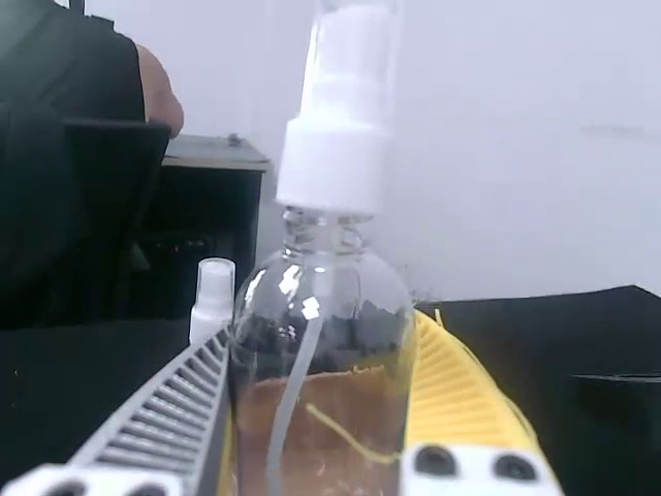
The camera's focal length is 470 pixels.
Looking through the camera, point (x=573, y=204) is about 80.2 centimetres away.
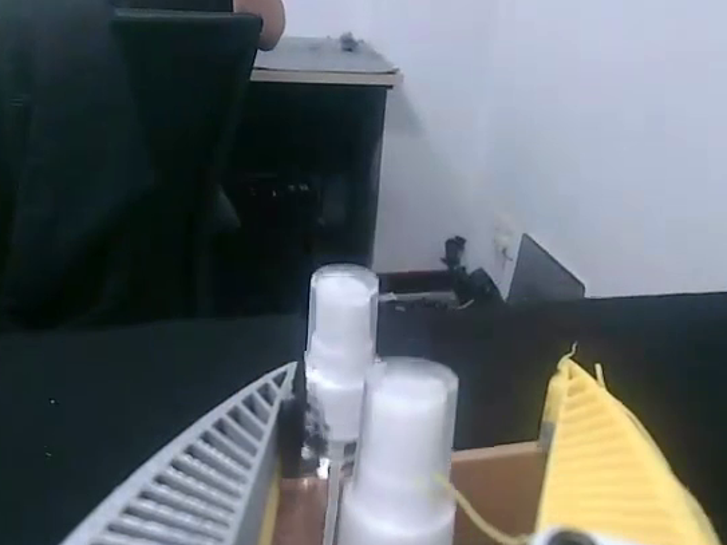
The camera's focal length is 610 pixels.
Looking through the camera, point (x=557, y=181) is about 131.1 centimetres away.
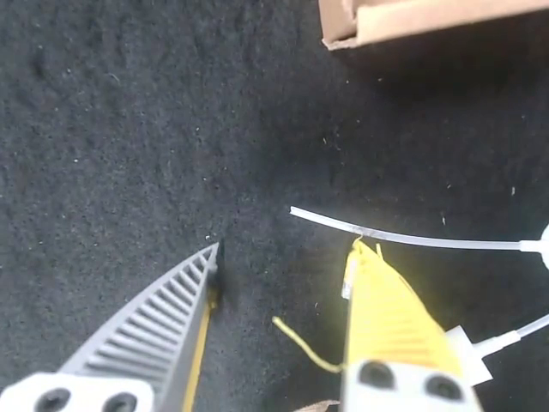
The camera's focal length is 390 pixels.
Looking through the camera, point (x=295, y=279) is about 16.5 centimetres away.
